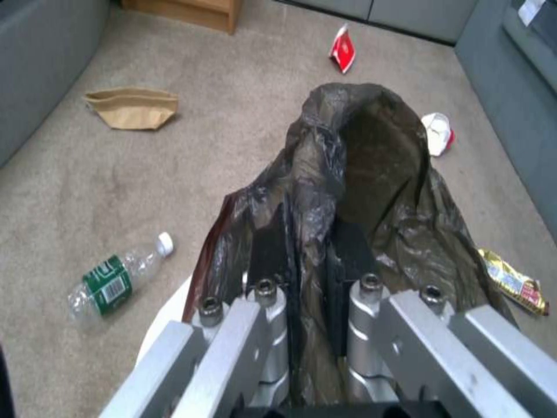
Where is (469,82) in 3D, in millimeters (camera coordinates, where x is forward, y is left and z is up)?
(1165, -791, 403)

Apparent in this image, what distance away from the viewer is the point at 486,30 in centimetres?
107.9

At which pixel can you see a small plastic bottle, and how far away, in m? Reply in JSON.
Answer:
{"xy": [116, 280], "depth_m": 0.470}

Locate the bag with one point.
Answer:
[371, 173]

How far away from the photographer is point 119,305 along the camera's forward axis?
50.6cm

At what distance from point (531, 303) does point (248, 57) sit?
0.936m

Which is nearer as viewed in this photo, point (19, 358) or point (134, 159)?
point (19, 358)

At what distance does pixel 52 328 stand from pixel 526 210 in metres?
1.162

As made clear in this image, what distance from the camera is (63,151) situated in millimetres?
649

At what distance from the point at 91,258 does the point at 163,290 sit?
0.486 feet

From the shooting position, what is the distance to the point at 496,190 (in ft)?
2.763

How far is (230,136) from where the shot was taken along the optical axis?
77.3cm

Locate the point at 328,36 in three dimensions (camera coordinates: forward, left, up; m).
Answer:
(1.178, -0.210, 0.549)

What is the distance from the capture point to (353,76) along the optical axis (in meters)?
1.045

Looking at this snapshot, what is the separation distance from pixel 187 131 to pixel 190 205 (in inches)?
7.64

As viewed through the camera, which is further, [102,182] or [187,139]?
[187,139]

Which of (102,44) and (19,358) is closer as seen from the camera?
(19,358)

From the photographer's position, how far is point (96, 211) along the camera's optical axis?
1.933ft

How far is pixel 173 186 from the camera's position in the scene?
2.154 ft
